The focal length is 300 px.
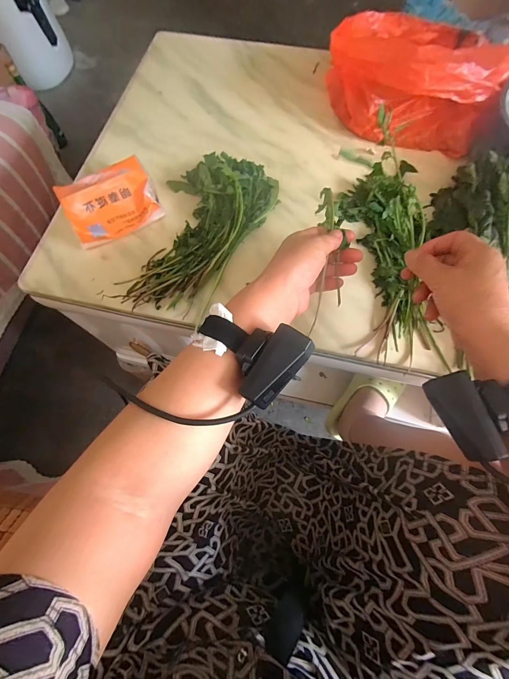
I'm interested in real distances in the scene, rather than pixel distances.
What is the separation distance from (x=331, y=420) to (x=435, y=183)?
1.653 feet

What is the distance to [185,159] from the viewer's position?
20.79 inches

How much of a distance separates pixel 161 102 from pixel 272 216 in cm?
33.7

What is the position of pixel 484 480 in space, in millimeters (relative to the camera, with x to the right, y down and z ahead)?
(198, 121, 262)

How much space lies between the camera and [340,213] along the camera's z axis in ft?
1.55

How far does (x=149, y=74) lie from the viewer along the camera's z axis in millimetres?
595

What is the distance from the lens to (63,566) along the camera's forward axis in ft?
0.58

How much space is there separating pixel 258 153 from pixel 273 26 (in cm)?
161.5

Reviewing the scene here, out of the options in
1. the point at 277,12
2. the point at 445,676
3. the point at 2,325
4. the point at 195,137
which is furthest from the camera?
the point at 277,12

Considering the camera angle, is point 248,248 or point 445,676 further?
point 248,248

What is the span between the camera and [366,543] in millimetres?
336

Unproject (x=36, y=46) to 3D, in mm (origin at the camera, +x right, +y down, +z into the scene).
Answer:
(-950, -1279, 1328)

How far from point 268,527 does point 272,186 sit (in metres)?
0.55

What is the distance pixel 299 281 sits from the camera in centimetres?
29.0

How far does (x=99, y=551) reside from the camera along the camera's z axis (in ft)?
0.64

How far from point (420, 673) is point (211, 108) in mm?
808

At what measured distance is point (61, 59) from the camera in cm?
145.7

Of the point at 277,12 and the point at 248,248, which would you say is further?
the point at 277,12

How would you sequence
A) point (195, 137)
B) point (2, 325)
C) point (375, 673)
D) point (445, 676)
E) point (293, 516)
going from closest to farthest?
1. point (445, 676)
2. point (375, 673)
3. point (293, 516)
4. point (195, 137)
5. point (2, 325)

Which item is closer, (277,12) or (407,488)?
(407,488)

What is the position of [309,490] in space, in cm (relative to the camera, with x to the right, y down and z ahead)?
(8.8, 24.2, 48.9)

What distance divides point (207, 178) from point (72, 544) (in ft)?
1.49

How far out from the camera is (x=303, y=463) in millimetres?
484
